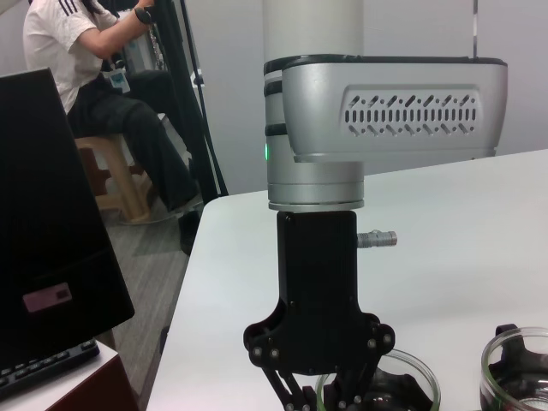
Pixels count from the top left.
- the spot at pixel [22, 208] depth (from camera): 21 inches
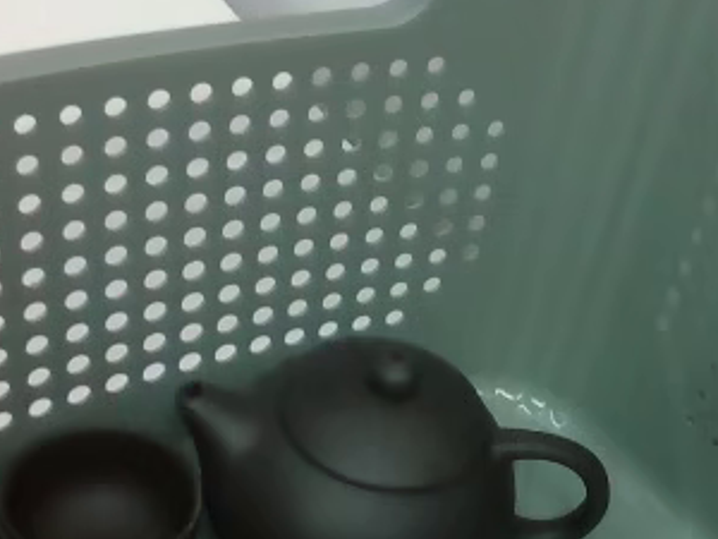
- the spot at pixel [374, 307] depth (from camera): 16 inches
